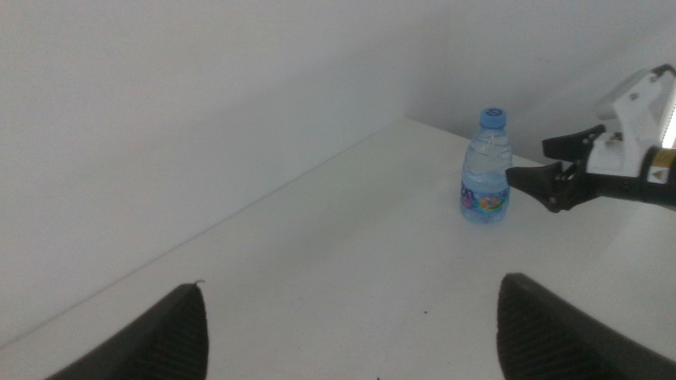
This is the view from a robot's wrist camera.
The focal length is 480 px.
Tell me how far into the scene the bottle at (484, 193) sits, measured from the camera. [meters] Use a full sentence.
The bottle at (484, 193) sits 0.631 m from the camera.
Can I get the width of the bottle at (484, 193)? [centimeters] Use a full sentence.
Width-wise, the bottle at (484, 193) comes in at 5.7 cm.
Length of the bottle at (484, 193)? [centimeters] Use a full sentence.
Along its longest axis, the bottle at (484, 193) measures 15.9 cm.
